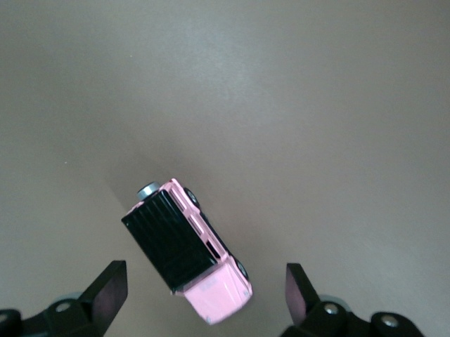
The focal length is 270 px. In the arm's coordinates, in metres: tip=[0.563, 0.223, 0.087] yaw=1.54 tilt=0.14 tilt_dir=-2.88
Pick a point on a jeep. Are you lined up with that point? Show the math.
Jeep: at (189, 250)
Where the gripper would land: (213, 251)
Offset right in the picture ~ -0.017 m
Offset up in the picture ~ 0.001 m
Picture right, in the arm's axes = (cos(yaw), sin(yaw)) = (cos(1.54), sin(1.54)) = (0.031, 1.000)
Picture up, in the arm's axes = (-sin(yaw), cos(yaw)) = (-1.000, 0.031)
Move = offset right * picture right + offset up * picture up = -0.017 * (0.031, 1.000) + 0.001 * (-1.000, 0.031) = (-0.002, -0.017) m
Target = tip + move = (0.563, 0.223) + (-0.002, -0.017) = (0.561, 0.206) m
Distance to move = sqrt((-0.002)**2 + (-0.017)**2) = 0.017 m
Lined up (within 0.02 m)? 0.017 < 0.02, so yes
